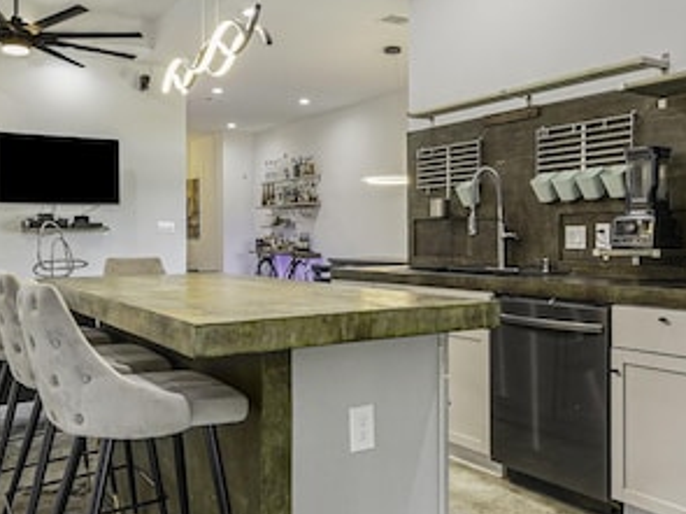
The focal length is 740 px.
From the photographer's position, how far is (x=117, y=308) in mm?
2129

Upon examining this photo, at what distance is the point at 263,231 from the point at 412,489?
10.5m

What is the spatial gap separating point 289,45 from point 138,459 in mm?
4889

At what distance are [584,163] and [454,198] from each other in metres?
0.95

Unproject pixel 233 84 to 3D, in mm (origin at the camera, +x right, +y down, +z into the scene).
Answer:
(-1321, -2080, 8765)

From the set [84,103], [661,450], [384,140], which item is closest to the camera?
[661,450]

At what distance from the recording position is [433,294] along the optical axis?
7.54ft

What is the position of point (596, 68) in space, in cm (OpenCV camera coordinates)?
(118, -89, 345)

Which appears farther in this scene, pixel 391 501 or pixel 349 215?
pixel 349 215

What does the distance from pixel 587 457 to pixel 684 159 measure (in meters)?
1.35

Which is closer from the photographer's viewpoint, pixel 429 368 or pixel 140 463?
pixel 429 368

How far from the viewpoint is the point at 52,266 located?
24.0 feet

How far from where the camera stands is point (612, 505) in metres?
3.09

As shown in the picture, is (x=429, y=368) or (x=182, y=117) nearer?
(x=429, y=368)

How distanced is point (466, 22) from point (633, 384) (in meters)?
2.34

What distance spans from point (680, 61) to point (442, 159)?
1.55 metres

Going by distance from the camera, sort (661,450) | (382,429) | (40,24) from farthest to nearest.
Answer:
(40,24)
(661,450)
(382,429)

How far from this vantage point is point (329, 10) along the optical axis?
5921mm

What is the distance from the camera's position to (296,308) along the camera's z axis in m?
1.93

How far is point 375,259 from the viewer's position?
383 inches

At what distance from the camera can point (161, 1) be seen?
269 inches

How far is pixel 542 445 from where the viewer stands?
10.7 ft

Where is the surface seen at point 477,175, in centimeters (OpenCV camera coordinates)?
(76, -47, 418)
